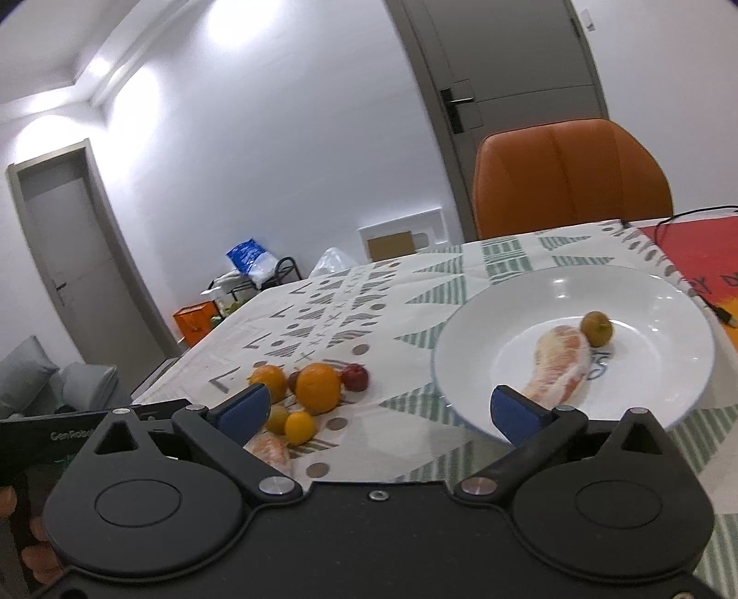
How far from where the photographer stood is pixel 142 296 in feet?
7.62

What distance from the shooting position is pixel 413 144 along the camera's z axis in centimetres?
158.3

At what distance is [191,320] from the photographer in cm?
238.8

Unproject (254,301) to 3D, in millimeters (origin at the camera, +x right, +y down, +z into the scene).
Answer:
(-242, -5, 642)

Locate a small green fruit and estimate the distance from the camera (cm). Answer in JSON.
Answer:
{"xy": [596, 327], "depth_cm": 22.2}

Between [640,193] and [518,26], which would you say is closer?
[640,193]

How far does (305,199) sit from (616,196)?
161.9 centimetres

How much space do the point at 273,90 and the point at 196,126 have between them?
2.045 ft

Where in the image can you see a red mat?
(705, 248)

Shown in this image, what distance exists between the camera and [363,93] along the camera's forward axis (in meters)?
1.51

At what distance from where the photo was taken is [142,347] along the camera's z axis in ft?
7.76

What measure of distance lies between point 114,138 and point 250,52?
59.82 inches

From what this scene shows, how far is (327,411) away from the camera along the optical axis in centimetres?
28.5

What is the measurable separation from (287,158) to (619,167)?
1.67 meters

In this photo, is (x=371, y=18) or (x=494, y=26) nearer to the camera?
(x=494, y=26)

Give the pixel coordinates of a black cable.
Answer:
(709, 209)

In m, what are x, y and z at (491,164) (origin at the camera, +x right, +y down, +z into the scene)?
(0.241, -0.300, 0.672)

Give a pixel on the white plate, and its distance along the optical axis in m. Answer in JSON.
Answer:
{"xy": [461, 351], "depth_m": 0.256}

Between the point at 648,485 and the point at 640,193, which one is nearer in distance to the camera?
the point at 648,485

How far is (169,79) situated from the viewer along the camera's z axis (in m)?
1.65

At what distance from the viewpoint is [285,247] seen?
205.7 centimetres

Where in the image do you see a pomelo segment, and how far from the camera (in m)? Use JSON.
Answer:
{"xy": [559, 364], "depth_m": 0.210}
